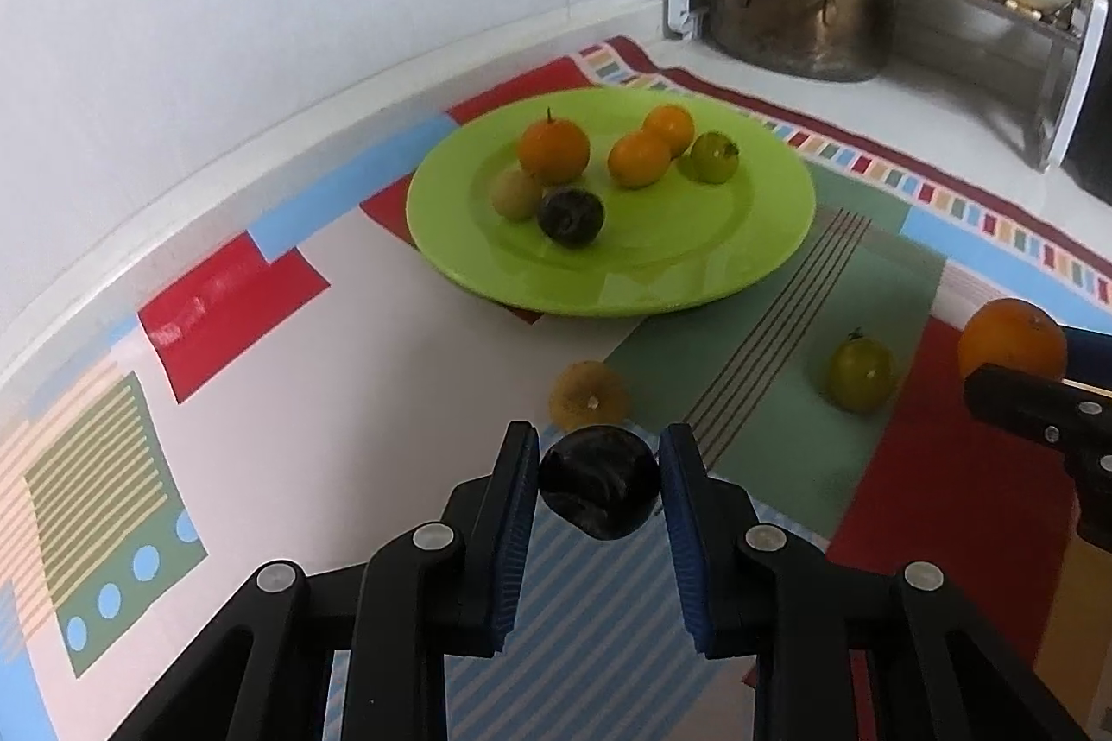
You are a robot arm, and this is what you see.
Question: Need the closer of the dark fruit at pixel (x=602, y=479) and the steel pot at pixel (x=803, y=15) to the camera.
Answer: dark fruit

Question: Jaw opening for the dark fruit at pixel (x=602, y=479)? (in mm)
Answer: 26

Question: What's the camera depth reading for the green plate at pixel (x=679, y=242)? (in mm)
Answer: 260

